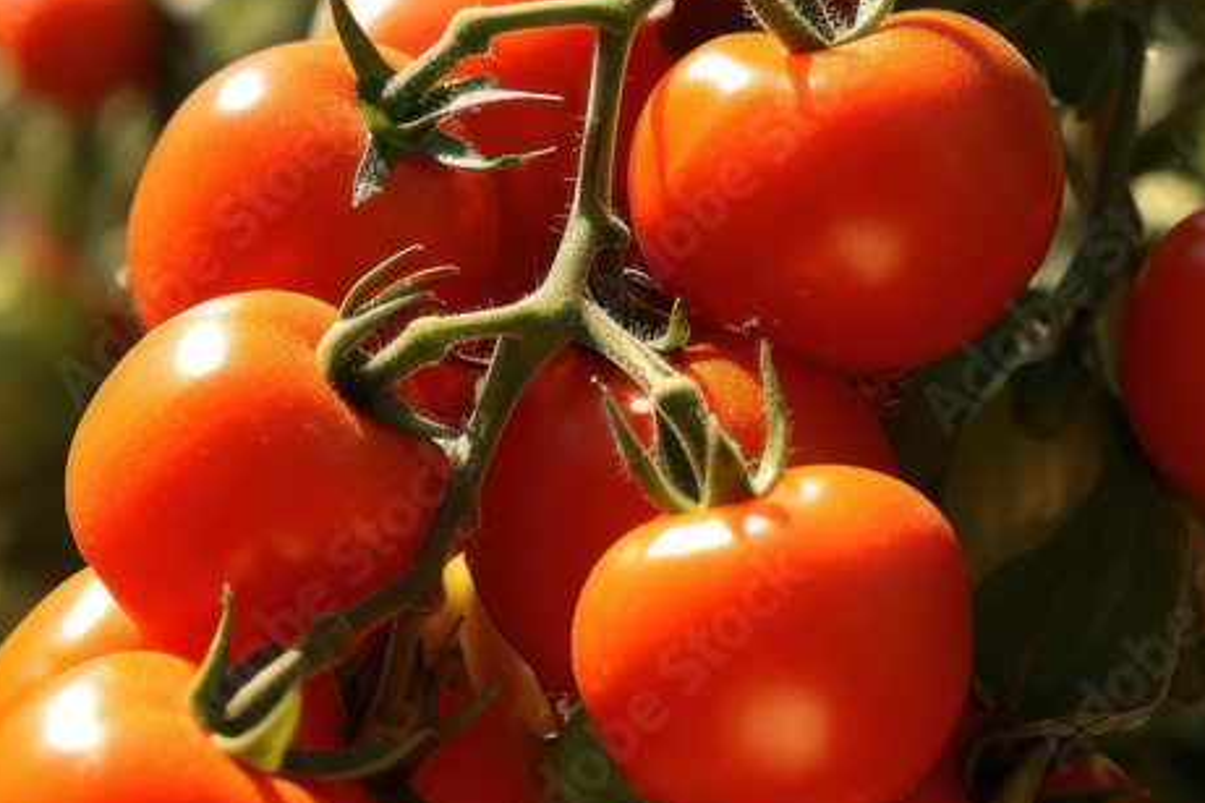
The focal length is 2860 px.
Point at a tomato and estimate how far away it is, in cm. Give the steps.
Position in the image: (850, 187)
Endpoints: (631, 197), (1065, 181)
Apparent size = sqrt((1065 - 631)^2 + (197 - 181)^2) = 434 px
Actual size ≈ 4.2 cm
Depth = focal length * actual size / apparent size = 2860 * 4.2 / 434 = 27.7 cm
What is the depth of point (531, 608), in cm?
28.0
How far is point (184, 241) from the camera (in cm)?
29.8
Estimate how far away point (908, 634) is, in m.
0.259
